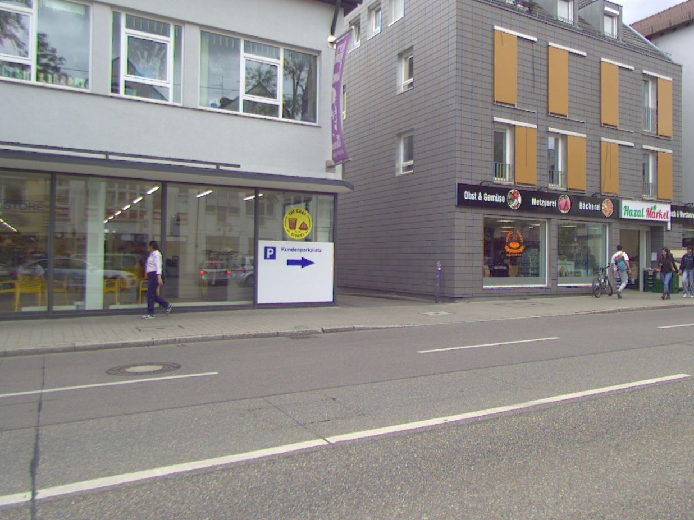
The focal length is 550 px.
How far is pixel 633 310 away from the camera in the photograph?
13.6 m

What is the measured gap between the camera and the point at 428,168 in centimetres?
1743

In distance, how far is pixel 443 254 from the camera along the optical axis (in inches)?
657

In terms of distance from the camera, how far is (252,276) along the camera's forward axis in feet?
45.9

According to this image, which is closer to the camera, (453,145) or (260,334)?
(260,334)

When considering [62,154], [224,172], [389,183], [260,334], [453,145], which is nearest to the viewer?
[260,334]

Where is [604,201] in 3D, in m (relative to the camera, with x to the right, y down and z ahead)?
(9.34, -2.05, 19.44)

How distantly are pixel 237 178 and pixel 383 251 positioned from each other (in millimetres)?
7876

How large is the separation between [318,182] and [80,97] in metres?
5.47

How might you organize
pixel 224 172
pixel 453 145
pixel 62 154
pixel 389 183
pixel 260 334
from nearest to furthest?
1. pixel 260 334
2. pixel 62 154
3. pixel 224 172
4. pixel 453 145
5. pixel 389 183

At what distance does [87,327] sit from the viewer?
391 inches

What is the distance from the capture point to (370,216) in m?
20.7

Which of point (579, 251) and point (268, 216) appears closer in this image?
point (268, 216)

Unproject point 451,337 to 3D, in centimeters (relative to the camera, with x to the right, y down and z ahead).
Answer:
(173, 124, 908)

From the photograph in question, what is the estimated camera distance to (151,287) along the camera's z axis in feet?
39.6

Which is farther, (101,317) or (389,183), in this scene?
(389,183)

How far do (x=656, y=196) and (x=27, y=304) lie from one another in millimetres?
21160

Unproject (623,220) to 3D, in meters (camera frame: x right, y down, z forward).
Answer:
(10.85, -1.48, 21.02)

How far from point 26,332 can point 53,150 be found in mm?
3597

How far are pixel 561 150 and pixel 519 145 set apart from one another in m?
2.16

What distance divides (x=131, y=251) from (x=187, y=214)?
6573 millimetres

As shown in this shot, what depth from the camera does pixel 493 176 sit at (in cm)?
1708

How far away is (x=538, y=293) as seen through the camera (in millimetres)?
17964
